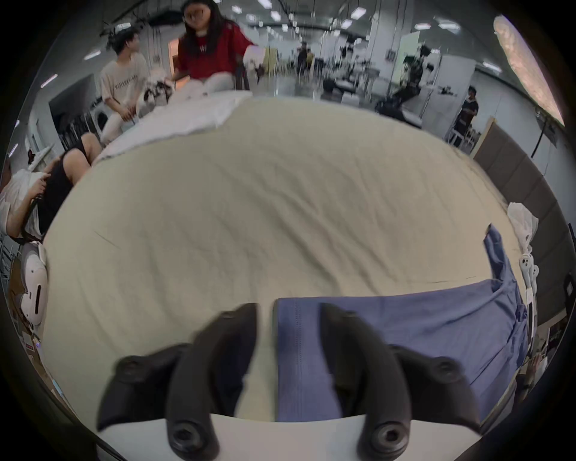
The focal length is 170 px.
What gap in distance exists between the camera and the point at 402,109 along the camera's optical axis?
162.8 cm

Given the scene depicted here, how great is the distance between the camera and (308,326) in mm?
137

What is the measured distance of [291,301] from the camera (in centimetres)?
15.0

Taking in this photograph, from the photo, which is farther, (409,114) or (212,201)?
(409,114)

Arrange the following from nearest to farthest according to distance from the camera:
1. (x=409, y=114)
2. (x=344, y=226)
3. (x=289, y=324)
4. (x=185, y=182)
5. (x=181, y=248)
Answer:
(x=289, y=324) < (x=181, y=248) < (x=344, y=226) < (x=185, y=182) < (x=409, y=114)

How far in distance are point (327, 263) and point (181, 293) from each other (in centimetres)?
15.6

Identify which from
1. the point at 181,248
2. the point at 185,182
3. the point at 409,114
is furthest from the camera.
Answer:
the point at 409,114

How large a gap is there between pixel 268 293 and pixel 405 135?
69.6 cm

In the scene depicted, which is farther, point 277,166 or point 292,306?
point 277,166

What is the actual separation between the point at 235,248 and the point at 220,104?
2.039ft

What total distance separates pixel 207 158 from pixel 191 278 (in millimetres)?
225

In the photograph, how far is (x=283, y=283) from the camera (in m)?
0.16

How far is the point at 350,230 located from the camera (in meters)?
0.20

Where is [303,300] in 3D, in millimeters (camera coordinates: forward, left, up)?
(151, -14, -66)

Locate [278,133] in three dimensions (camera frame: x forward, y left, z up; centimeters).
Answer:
(34.5, 2.3, 22.1)

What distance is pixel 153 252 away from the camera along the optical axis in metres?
0.17

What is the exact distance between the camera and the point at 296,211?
0.697ft

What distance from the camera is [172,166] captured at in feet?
0.86

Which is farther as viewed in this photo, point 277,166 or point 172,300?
point 277,166

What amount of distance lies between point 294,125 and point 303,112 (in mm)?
140

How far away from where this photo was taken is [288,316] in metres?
0.14

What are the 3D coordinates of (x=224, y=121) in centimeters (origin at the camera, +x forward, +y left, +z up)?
(39.0, 17.9, 30.5)

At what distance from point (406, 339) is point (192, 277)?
23.4 cm
